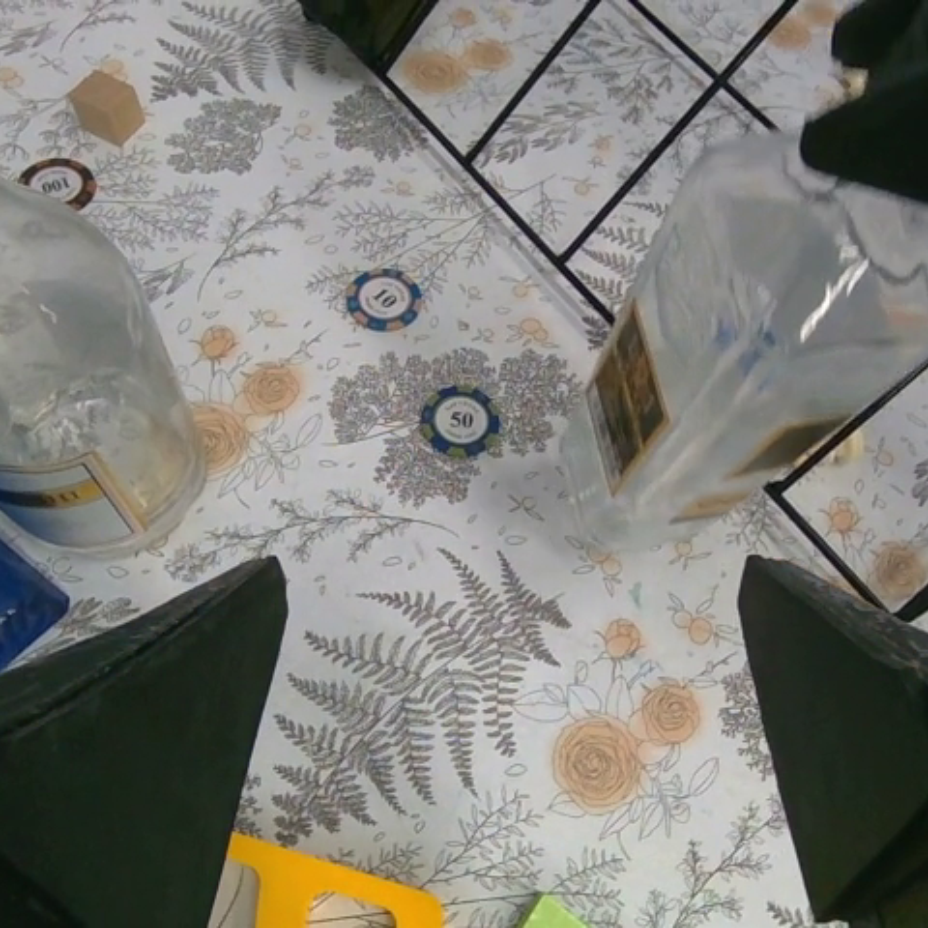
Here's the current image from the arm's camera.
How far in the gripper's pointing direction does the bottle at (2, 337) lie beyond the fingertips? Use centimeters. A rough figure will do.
11 centimetres
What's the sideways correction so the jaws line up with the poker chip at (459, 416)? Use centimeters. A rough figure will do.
Left: 3 centimetres
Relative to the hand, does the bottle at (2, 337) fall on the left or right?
Left
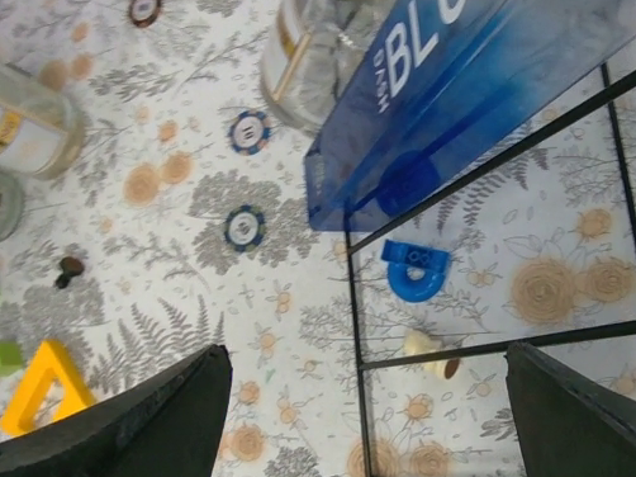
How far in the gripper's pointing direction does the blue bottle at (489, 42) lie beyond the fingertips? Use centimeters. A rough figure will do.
11 centimetres
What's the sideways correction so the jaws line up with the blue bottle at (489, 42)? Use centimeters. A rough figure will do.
Right: 4 centimetres
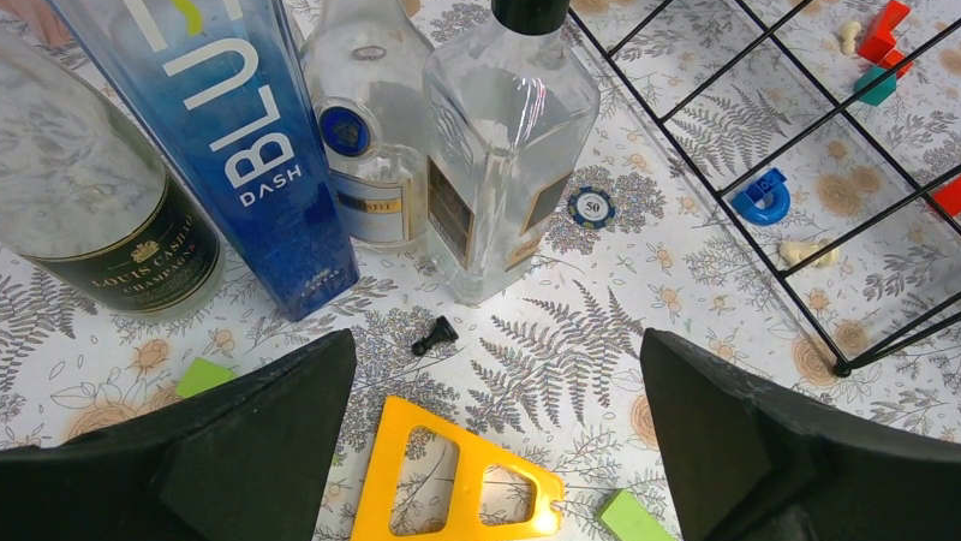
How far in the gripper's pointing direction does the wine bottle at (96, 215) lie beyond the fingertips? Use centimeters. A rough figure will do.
10 centimetres
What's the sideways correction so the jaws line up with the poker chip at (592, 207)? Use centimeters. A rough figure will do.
Right: 8 centimetres
